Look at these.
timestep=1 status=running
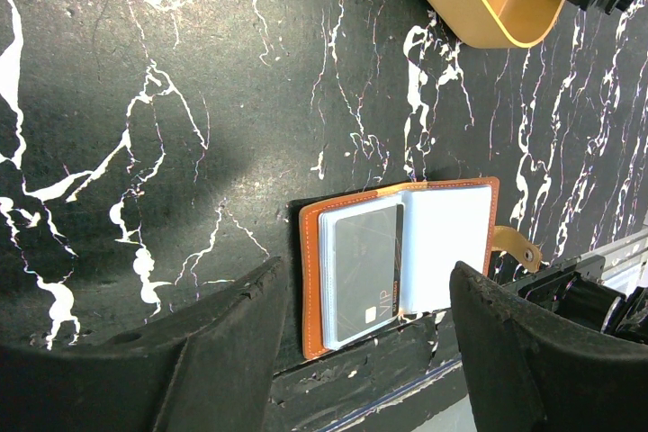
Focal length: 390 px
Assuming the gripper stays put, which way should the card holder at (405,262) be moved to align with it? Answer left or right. Left
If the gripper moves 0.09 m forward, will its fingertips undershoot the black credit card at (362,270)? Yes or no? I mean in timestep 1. No
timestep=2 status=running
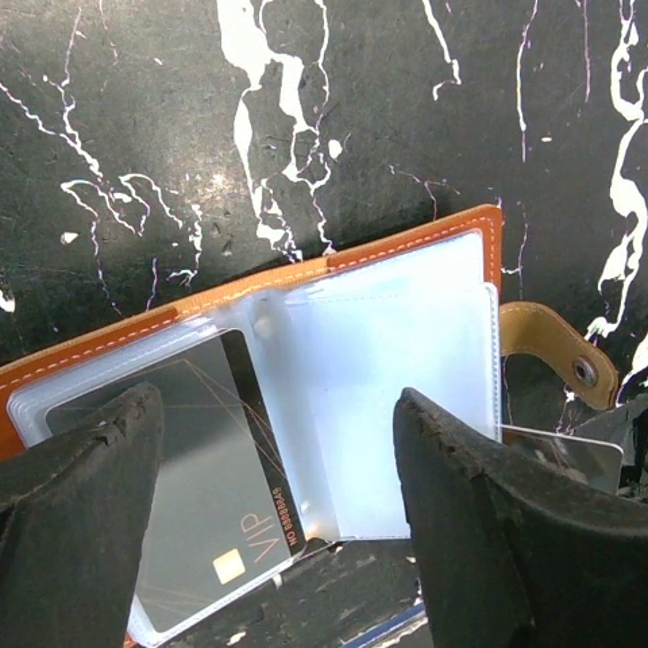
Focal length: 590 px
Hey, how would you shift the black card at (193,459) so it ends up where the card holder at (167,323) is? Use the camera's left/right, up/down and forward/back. Left by 0.005 m, then up by 0.037 m, then back by 0.011 m
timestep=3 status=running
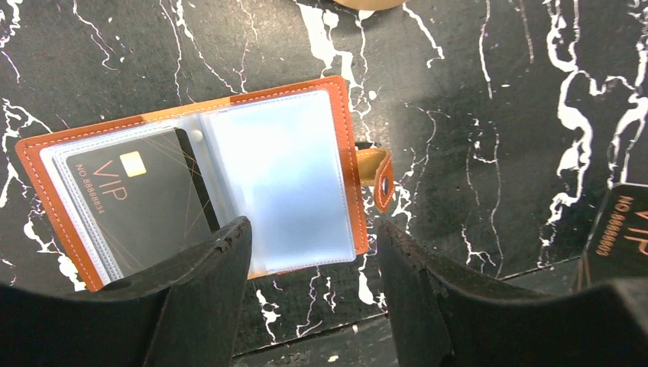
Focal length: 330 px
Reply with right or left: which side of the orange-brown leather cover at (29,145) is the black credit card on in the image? Right
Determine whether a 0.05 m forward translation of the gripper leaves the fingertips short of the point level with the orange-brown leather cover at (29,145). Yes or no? No
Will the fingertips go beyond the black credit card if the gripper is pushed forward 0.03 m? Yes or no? Yes
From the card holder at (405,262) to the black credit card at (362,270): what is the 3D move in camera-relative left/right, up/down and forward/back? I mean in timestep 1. Left by 0.029 m, then down by 0.002 m, then back by 0.025 m
